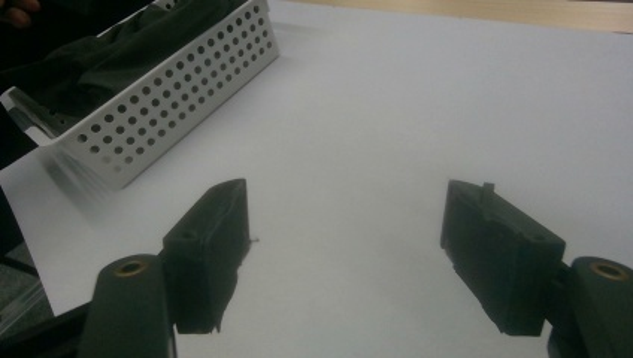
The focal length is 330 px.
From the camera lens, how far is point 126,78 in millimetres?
333

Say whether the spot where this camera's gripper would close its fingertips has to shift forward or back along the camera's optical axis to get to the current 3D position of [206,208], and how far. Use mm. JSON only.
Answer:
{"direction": "back", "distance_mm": 31}

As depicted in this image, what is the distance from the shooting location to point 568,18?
0.369m

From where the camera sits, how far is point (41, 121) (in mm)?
398

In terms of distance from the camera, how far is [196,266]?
0.068 meters

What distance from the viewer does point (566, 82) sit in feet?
0.935

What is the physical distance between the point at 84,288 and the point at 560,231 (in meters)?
0.370

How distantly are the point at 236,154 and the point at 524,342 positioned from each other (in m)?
0.279

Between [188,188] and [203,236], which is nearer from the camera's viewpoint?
[203,236]

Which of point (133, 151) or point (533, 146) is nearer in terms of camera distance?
point (533, 146)

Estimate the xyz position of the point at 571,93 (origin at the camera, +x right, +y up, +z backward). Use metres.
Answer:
(0.219, 0.074, -0.277)

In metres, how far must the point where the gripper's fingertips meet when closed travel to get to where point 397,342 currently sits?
0.128

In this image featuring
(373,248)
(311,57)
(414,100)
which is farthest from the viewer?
(311,57)

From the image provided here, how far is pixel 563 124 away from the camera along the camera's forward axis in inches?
10.19

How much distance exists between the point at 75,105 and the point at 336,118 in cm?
34.6

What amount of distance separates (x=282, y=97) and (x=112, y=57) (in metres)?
0.187

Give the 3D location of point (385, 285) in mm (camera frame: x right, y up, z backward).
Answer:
(46, -71, -215)

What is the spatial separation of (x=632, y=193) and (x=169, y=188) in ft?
1.237

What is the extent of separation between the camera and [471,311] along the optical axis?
0.632 ft

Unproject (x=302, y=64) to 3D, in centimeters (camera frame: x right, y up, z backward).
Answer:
(-1.7, 14.6, -41.6)

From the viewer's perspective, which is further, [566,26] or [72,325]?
[566,26]

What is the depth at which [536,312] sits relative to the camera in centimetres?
6.3

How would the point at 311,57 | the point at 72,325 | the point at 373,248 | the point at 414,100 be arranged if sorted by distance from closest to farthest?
the point at 72,325 → the point at 373,248 → the point at 414,100 → the point at 311,57

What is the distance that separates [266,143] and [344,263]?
0.158 meters

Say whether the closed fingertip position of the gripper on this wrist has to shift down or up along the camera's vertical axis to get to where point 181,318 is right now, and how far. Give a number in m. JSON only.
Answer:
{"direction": "down", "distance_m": 0.024}

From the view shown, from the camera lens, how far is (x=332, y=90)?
365mm

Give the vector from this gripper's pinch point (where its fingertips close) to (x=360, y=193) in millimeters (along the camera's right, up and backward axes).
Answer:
(28, -5, -155)
